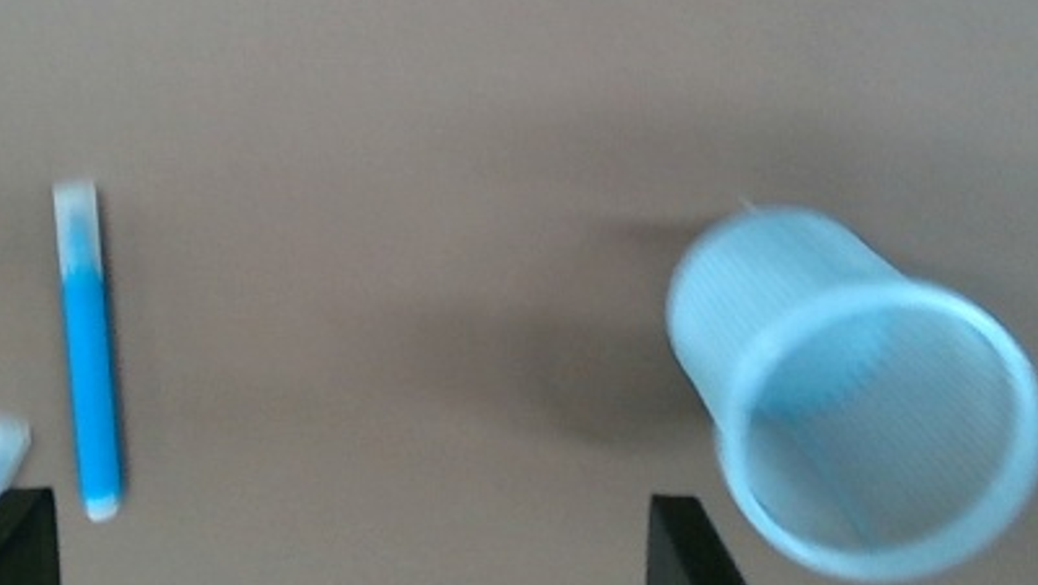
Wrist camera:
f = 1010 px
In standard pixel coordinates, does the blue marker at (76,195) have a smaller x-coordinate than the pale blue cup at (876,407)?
yes
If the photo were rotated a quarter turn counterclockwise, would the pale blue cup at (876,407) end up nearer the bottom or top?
top
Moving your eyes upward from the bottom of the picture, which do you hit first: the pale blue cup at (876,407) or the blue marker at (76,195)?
the pale blue cup
